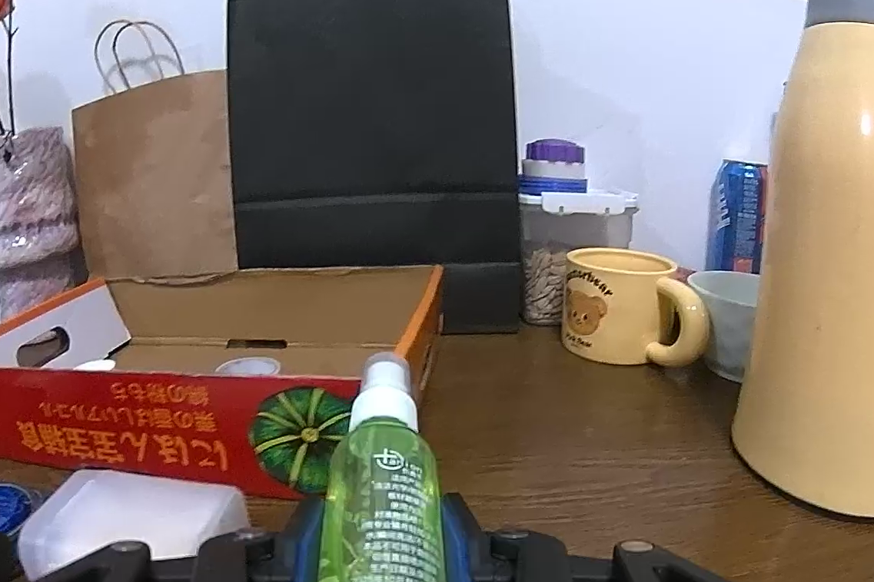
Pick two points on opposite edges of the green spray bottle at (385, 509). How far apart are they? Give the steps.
Actual size ~ 2.7 cm
Endpoints: (325, 509), (440, 509)
Size in the image = 440 - 325 = 115 px
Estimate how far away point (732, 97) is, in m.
0.505
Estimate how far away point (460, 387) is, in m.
0.406
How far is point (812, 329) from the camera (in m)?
0.222
